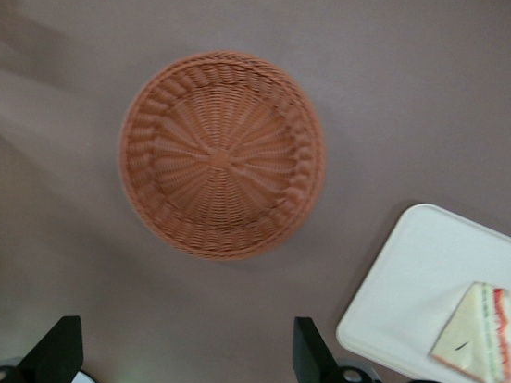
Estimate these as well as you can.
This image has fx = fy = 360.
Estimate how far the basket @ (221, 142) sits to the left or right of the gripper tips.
right: 2.1 cm
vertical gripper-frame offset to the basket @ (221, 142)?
up: 8.5 cm
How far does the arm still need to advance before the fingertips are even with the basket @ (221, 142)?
39.5 cm
